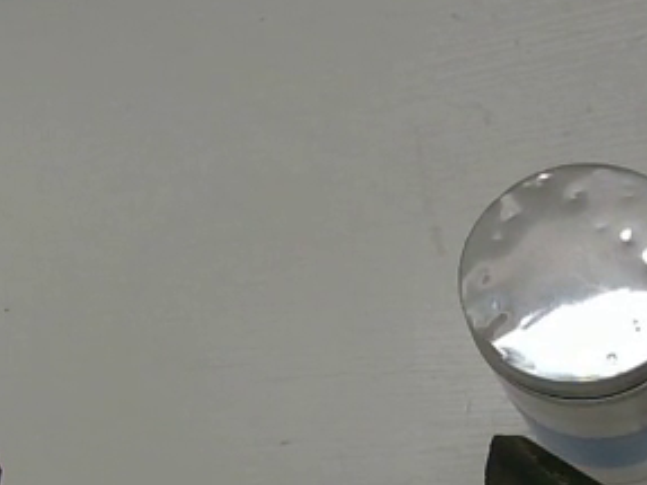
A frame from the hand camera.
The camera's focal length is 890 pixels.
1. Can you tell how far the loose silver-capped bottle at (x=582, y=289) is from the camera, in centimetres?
about 21.3 centimetres
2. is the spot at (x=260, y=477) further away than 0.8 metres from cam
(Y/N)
N
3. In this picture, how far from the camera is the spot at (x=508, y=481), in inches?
about 5.3 inches
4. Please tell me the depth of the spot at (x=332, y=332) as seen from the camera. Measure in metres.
about 0.396 metres
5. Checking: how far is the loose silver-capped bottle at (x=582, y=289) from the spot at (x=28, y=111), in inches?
about 15.6 inches
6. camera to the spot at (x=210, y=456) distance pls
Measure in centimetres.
about 39.3 centimetres
